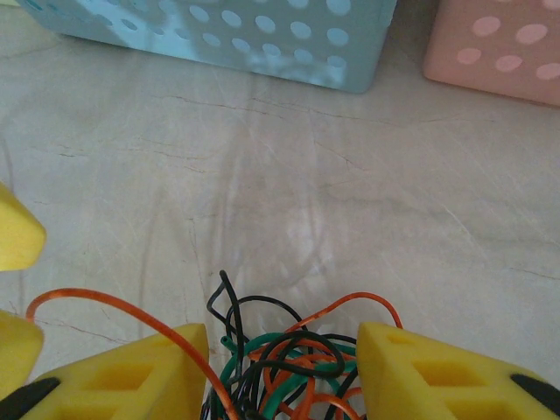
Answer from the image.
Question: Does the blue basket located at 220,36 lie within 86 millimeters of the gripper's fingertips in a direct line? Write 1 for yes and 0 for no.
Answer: 0

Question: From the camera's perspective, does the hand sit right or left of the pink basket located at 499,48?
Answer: Left.

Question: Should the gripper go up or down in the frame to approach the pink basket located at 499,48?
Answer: Up.

